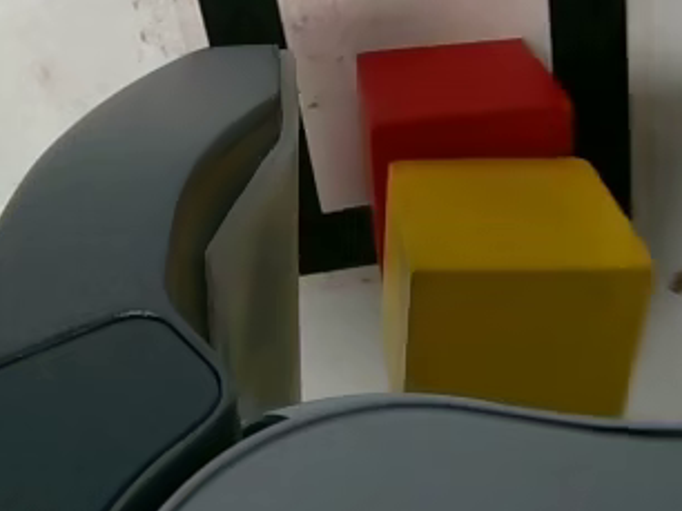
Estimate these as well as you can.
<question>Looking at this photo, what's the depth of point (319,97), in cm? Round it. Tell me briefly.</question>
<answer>Measured from the camera, point (319,97) is 20 cm away.</answer>
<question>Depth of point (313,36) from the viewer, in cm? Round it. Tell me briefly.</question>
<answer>The z-distance from the camera to point (313,36) is 19 cm.</answer>
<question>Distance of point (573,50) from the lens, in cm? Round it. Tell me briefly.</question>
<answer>The distance from the camera to point (573,50) is 20 cm.</answer>
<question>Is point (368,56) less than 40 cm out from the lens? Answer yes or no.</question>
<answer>yes</answer>
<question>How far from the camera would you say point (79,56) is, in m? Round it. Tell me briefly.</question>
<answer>Relative to the camera, point (79,56) sits at a depth of 0.19 m.</answer>
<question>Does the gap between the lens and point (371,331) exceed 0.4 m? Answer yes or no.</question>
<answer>no</answer>
